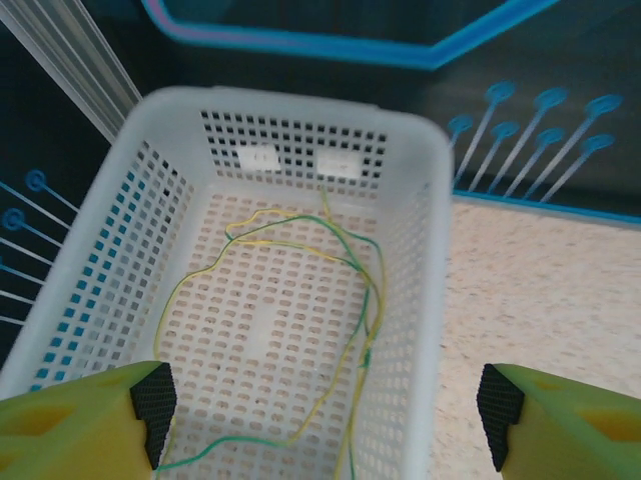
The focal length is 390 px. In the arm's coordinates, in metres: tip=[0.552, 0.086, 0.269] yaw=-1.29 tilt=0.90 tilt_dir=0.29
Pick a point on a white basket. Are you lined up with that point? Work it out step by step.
White basket: pixel (256, 332)
Spot straight below the gripper: (331, 407)
Offset right in the picture ~ -0.066 m
Offset up in the picture ~ 0.062 m
Picture right, in the arm's axes = (cos(yaw), sin(yaw)) = (cos(-1.29), sin(-1.29)) = (0.277, -0.961)
Picture up, in the arm's axes = (-sin(yaw), cos(yaw)) = (0.961, 0.277)
Move = offset right * picture right + offset up * picture up = -0.066 * (0.277, -0.961) + 0.062 * (0.961, 0.277) = (0.041, 0.081) m
Goal = tip + move = (0.552, 0.086) + (0.041, 0.081) = (0.593, 0.167) m
Distance to move = sqrt(0.041**2 + 0.081**2) = 0.091 m
Lined up (within 0.02 m)? 0.091 >= 0.02, so no
